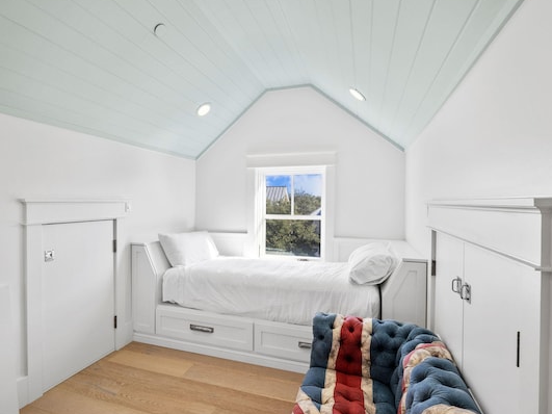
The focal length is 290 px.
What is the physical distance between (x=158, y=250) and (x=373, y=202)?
94.1 inches

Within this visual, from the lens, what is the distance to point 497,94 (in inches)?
42.2

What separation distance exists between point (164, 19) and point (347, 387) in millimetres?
2484

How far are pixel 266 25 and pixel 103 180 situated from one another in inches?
73.8

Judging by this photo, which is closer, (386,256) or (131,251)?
(386,256)

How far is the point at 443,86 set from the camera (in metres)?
1.61

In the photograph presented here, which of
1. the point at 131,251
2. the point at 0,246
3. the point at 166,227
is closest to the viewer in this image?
the point at 0,246

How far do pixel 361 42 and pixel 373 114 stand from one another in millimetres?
1282

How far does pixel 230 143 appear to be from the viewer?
3.85 m

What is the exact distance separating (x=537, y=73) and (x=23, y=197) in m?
2.62

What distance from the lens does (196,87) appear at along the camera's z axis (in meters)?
2.71

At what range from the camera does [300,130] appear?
11.8ft

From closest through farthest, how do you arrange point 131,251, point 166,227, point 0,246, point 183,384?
point 0,246
point 183,384
point 131,251
point 166,227

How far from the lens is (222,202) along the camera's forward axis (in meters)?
3.92

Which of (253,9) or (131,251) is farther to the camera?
(131,251)

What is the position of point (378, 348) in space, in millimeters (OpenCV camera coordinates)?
(597, 827, 1741)

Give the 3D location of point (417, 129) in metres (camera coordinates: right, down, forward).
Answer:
(1.16, -0.64, 2.46)

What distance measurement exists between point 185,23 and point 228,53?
1.96 ft

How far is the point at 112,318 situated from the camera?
2626 millimetres

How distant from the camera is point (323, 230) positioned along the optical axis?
11.7 feet

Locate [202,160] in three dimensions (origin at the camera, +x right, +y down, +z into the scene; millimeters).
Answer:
(-1009, -631, 3978)

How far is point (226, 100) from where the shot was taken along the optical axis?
324 cm

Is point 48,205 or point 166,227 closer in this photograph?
point 48,205
